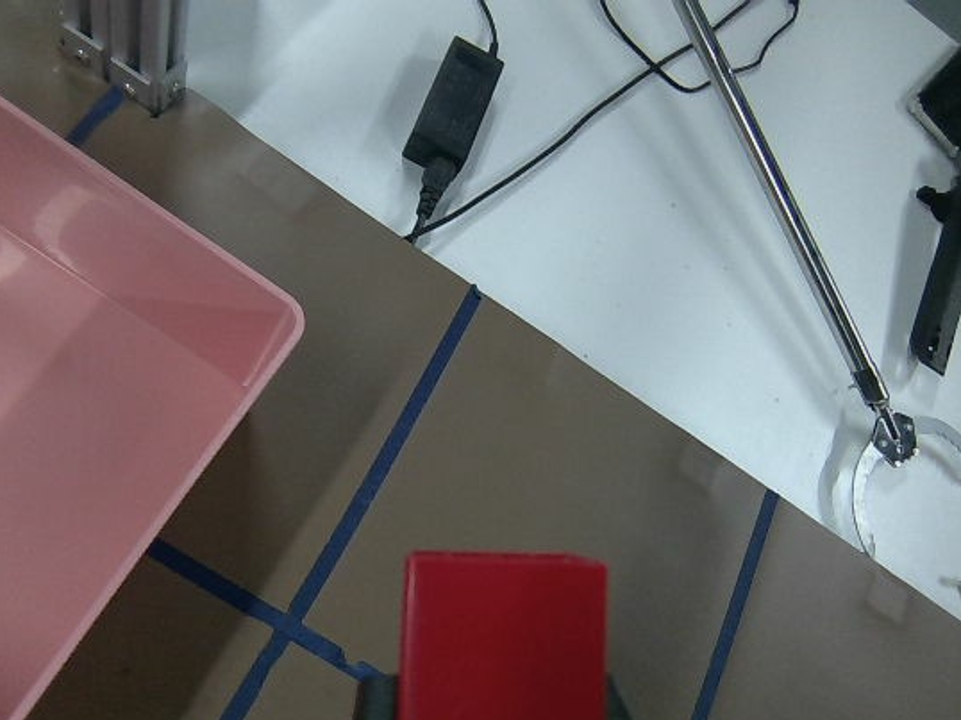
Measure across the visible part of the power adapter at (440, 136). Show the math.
True size ~ 4.3 cm
Opposite edges: (415, 126), (469, 149)
Apparent size = sqrt((469 - 415)**2 + (149 - 126)**2) = 59 px
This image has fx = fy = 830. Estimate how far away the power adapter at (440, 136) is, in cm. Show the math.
Distance from the camera = focal length * true size / apparent size = 830 * 4.3 / 59 = 60.5 cm
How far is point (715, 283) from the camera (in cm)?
68.7
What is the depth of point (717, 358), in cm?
66.4
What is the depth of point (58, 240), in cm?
42.0
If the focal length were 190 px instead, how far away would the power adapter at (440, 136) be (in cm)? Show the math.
Distance from the camera = focal length * true size / apparent size = 190 * 4.3 / 59 = 13.8 cm
